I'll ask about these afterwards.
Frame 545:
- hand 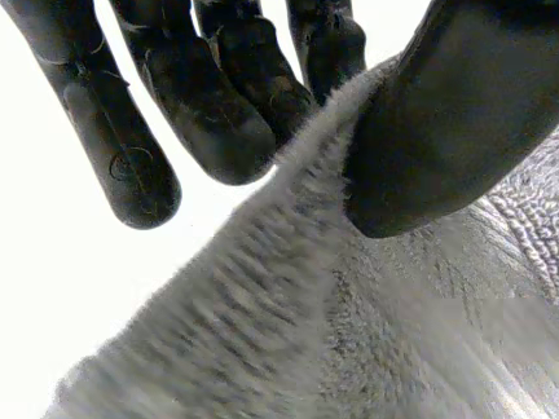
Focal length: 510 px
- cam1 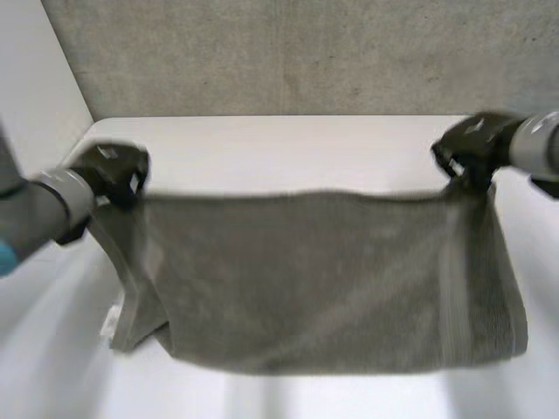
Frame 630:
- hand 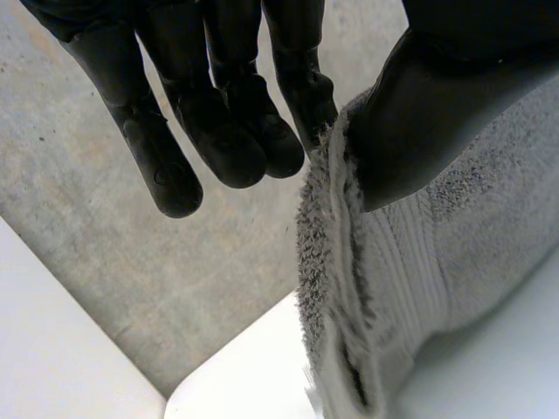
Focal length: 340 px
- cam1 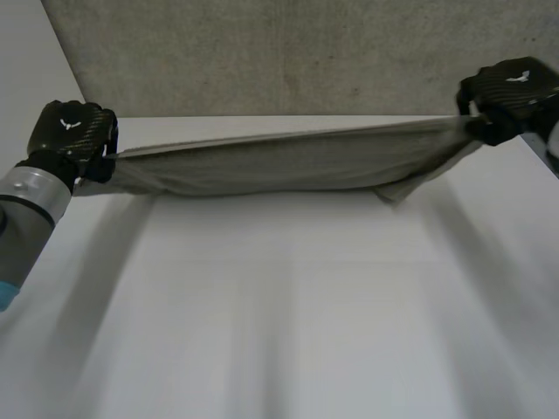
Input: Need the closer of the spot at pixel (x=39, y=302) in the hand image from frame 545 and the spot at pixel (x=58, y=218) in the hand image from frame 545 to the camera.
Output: the spot at pixel (x=39, y=302) in the hand image from frame 545
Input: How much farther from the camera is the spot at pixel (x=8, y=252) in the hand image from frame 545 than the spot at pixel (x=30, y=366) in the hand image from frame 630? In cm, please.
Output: 20.1 centimeters
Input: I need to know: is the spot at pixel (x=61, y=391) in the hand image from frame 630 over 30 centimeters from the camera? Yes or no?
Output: yes
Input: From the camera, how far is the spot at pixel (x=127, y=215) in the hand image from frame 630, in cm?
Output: 58.1 centimeters
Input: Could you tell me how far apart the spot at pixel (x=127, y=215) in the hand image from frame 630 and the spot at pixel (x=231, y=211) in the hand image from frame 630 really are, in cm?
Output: 17.7 centimeters
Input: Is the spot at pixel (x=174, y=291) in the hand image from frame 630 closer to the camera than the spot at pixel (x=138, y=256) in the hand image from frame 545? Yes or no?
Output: no
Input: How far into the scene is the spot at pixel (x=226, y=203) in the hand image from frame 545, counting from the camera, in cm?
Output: 51.7 centimeters
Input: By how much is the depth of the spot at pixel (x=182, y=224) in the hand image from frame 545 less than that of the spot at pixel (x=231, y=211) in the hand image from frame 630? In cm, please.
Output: 9.0 centimeters
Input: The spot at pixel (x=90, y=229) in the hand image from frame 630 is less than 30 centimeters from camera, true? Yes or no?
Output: no
